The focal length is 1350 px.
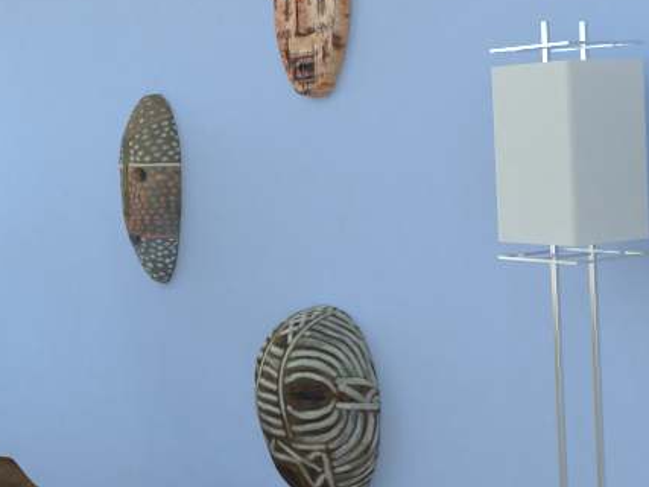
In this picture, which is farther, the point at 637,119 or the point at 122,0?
the point at 122,0

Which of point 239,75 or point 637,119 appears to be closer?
point 637,119

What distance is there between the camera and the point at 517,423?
9.01ft

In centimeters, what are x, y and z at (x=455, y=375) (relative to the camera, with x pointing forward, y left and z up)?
(288, -27, -27)

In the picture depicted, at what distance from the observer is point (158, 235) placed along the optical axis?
3730 millimetres

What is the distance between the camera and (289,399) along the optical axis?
10.1ft

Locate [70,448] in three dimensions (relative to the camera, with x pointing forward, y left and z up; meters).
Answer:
(4.44, 0.84, -0.68)

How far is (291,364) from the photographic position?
308cm

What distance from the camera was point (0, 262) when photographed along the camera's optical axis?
4.80m

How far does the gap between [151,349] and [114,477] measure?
512mm

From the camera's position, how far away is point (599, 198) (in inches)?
89.2

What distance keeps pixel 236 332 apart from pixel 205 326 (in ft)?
0.50

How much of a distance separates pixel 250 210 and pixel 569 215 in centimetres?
134

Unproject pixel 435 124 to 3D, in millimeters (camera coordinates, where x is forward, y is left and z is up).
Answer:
(2855, -229, 250)

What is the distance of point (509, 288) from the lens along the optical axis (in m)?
2.72

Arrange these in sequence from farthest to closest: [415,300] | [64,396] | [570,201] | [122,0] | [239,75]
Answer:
[64,396]
[122,0]
[239,75]
[415,300]
[570,201]

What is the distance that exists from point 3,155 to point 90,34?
0.82 metres

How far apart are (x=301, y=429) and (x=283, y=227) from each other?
53cm

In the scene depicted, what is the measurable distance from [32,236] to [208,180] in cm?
119

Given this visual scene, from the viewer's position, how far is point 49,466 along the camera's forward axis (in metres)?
4.59

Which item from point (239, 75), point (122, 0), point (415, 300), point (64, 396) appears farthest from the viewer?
point (64, 396)

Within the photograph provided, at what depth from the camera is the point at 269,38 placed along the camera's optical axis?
3.31m

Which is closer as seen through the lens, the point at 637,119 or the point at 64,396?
the point at 637,119
